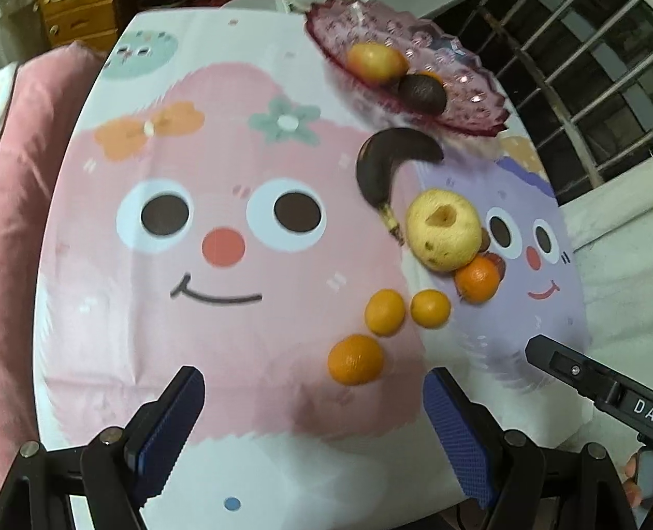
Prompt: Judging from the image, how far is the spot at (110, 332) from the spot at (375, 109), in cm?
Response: about 35.3 centimeters

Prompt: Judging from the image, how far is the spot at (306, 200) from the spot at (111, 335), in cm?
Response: about 19.5 centimeters

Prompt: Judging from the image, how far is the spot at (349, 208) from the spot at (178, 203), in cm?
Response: about 14.8 centimeters

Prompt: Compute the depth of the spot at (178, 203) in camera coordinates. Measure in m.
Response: about 0.240 meters

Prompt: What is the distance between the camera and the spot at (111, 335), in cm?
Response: about 19.3 centimeters

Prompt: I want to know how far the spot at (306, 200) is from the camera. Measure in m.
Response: about 0.275 meters

